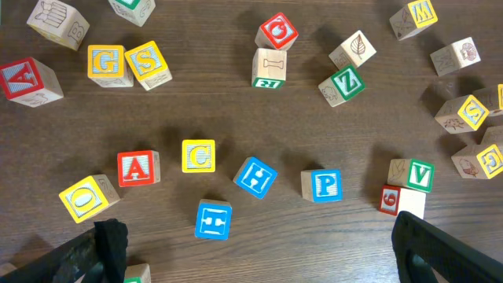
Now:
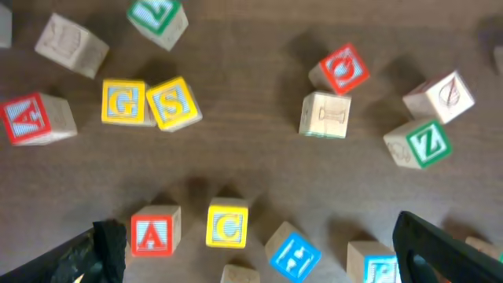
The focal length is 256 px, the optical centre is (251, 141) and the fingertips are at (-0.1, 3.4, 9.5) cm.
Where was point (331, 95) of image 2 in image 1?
[271, 49]
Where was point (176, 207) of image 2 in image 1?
[155, 151]
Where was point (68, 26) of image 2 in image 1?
[56, 2]
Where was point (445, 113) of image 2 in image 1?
[357, 59]
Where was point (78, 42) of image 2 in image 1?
[64, 15]
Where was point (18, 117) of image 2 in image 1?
[13, 77]
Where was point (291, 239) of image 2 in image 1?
[251, 162]
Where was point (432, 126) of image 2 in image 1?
[349, 69]
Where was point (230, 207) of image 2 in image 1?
[200, 140]
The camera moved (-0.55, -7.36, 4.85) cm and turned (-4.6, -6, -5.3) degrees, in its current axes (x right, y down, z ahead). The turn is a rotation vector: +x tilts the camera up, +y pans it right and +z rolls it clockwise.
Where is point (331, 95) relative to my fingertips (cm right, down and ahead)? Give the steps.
In image 1: (271, 49)
Lens distortion: small
With the camera's turn undone = (271, 49) rotated by (4.6, 6, 5.3) degrees = (309, 27)
Parallax in y = 27 - 95 = -68 px
Pixels from centre = 27 - 141 = -114 px
Depth = (focal length * move down - pixels from centre * move ahead) / parallax = (256 * (-7.36) - (-114) * 4.85) / (-68) = (-1884.16 - (-552.9)) / (-68) = -1331.26 / (-68) = 19.6 cm
Right of the camera = (x - centre x) * depth / focal length = (331 - 251) * 19.6 / 256 = 6.1 cm
Down from the camera = (y - centre y) * depth / focal length = (95 - 141) * 19.6 / 256 = -3.5 cm
From the fingertips = (right, down, depth) - fingertips = (6.1, -3.5, 19.6) - (-0.1, 3.4, 9.5) = (6.2, -6.9, 10.1) cm
Between the fingers? no
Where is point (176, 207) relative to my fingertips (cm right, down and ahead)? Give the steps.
In image 1: (155, 151)
Lens distortion: small
With the camera's turn undone = (155, 151) rotated by (4.6, 6, 5.3) degrees = (185, 123)
Parallax in y = 123 - 207 = -84 px
Pixels from centre = 123 - 141 = -18 px
Depth = (focal length * move down - pixels from centre * move ahead) / parallax = (256 * (-7.36) - (-18) * 4.85) / (-84) = (-1884.16 - (-87.3)) / (-84) = -1796.86 / (-84) = 21.4 cm
Right of the camera = (x - centre x) * depth / focal length = (176 - 251) * 21.4 / 256 = -6.3 cm
Down from the camera = (y - centre y) * depth / focal length = (207 - 141) * 21.4 / 256 = 5.5 cm
From the fingertips = (right, down, depth) - fingertips = (-6.3, 5.5, 21.4) - (-0.1, 3.4, 9.5) = (-6.2, 2.1, 11.9) cm
Between the fingers? no
